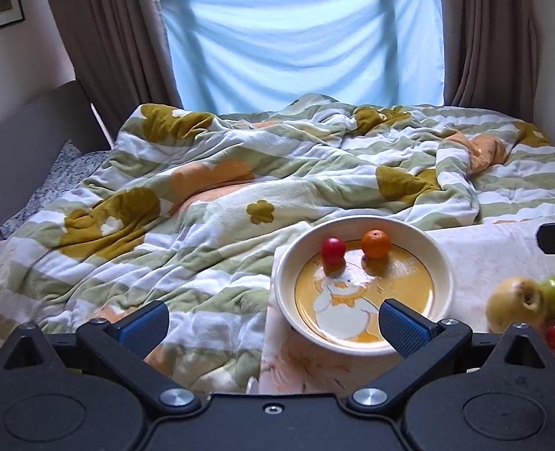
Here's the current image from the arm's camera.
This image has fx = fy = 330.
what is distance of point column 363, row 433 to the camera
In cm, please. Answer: 5 cm
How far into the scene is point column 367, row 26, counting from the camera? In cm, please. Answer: 122 cm
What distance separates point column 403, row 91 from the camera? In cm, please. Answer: 139 cm
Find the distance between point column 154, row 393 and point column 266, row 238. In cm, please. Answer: 66 cm
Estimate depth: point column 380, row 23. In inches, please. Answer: 47 in
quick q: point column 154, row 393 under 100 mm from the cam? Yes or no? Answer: yes
